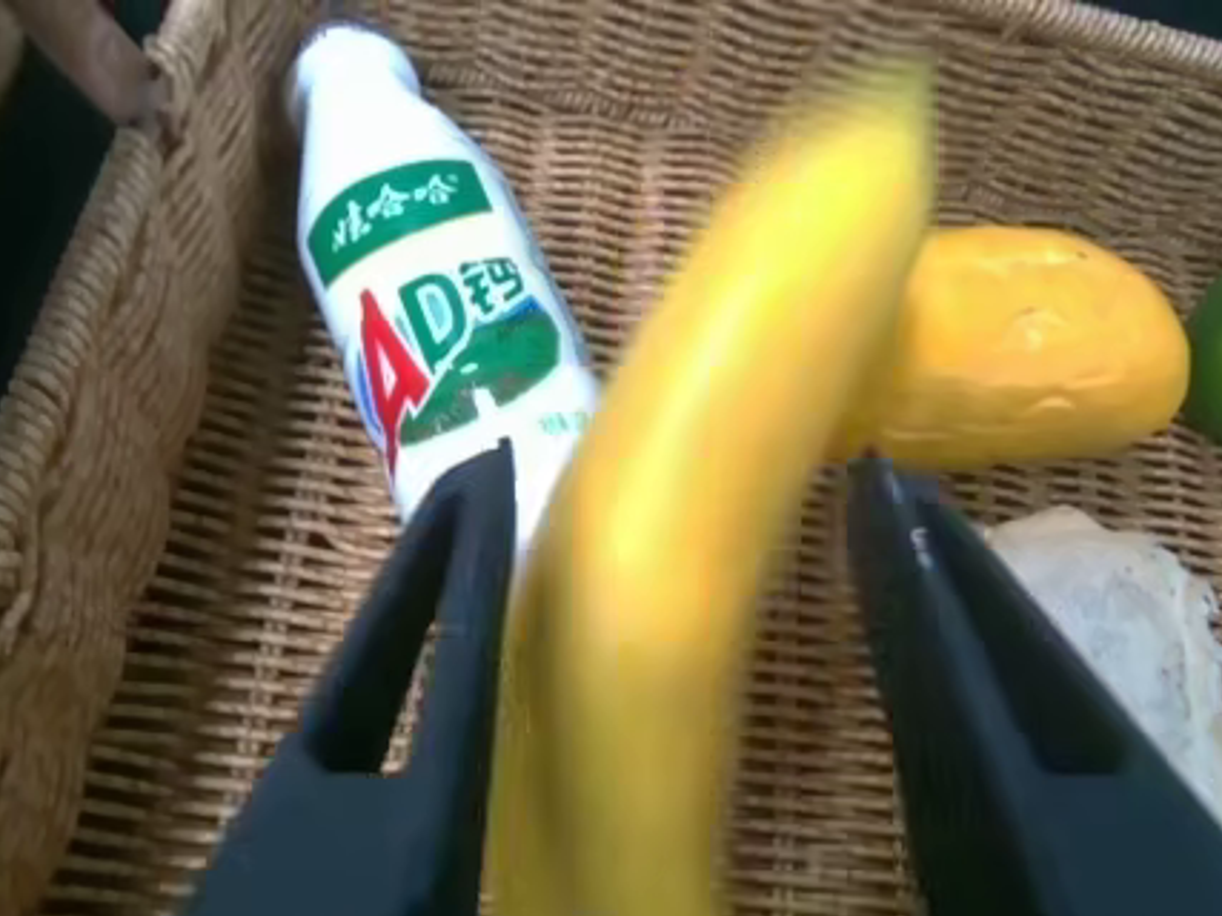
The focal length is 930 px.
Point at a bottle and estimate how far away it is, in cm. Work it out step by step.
Pixel: (450, 319)
Edge pixels: (331, 328), (534, 244)
Size in pixels = √((534 - 331)² + (328 - 244)²) = 220 px
Physical size ≈ 4.7 cm
Depth = focal length · physical size / size in pixels = 930 · 4.7 / 220 = 19.9 cm
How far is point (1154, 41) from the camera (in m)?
0.247
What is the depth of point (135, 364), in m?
0.176
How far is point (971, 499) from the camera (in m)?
0.251
